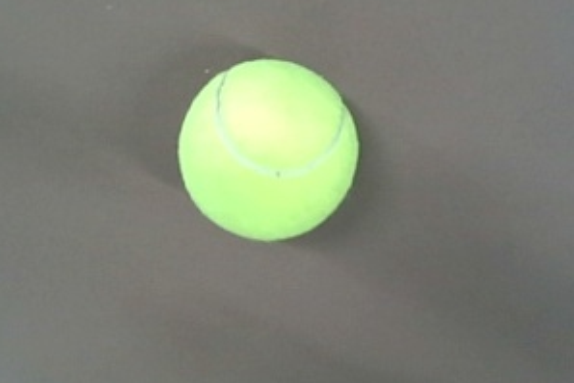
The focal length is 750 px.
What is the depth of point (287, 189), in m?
0.267
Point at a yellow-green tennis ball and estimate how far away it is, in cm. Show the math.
Location: (268, 149)
Edges: (268, 60), (268, 239)
Size in the image = 239 - 60 = 179 px
Physical size ≈ 6.7 cm
Depth = focal length × physical size / size in the image = 750 × 6.7 / 179 = 28.1 cm
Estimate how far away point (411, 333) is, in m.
0.331
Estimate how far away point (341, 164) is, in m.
0.277
